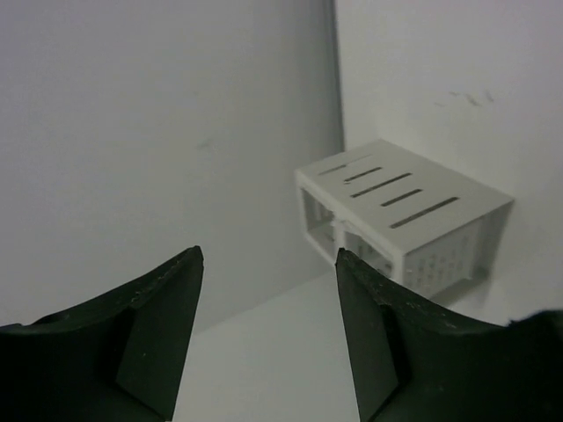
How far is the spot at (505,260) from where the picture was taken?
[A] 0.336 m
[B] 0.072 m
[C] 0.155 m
A
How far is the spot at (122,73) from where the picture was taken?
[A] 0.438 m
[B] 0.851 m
A
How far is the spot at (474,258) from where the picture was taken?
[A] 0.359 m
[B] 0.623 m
A
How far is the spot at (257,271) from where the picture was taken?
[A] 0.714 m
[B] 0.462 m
A
